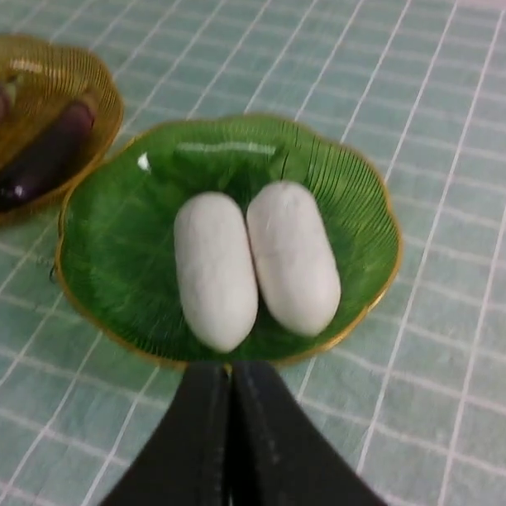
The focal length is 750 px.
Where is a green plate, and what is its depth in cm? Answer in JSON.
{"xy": [224, 155], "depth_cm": 61.6}
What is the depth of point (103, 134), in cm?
63.9
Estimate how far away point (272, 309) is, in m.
0.506
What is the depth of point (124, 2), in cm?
84.9
